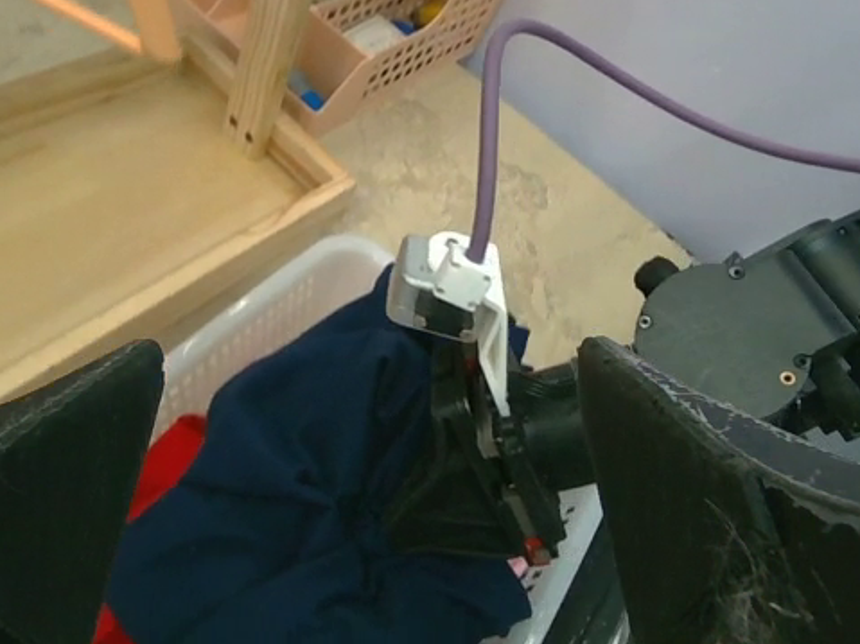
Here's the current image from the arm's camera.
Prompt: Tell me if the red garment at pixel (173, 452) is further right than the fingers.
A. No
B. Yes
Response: A

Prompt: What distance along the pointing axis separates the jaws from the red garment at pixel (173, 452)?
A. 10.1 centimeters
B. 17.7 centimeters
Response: A

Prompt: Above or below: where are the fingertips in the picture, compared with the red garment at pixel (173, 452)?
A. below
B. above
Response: B

